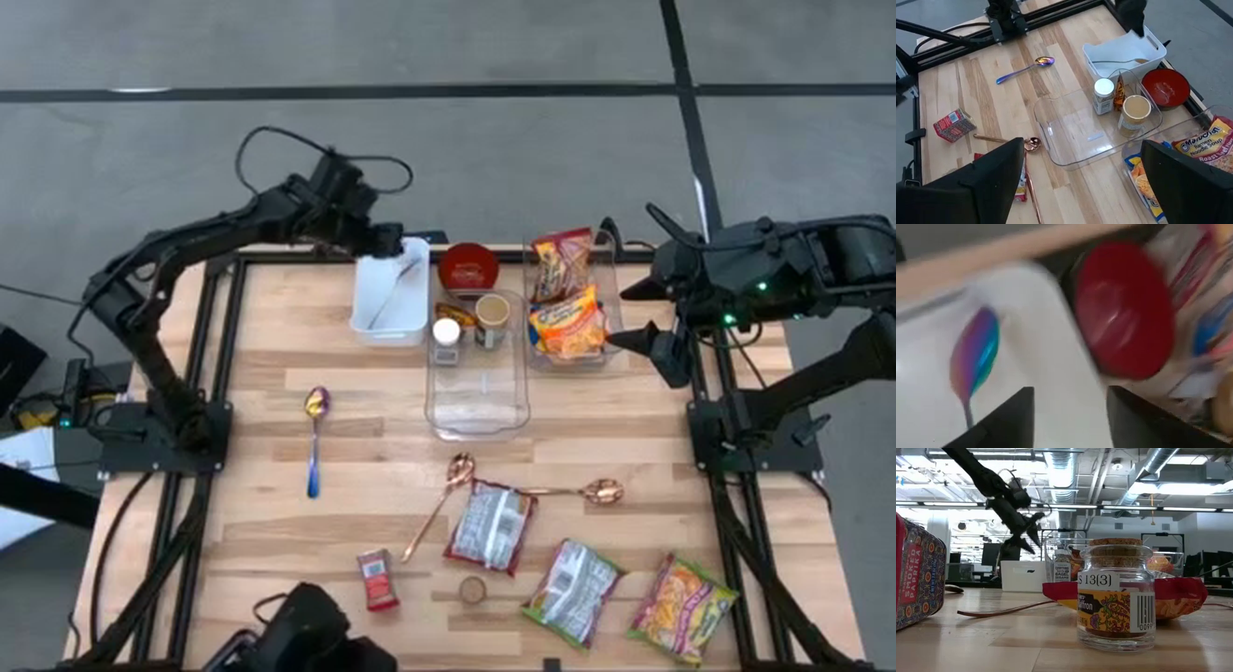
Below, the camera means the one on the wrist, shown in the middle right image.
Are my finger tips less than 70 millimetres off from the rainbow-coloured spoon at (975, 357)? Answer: no
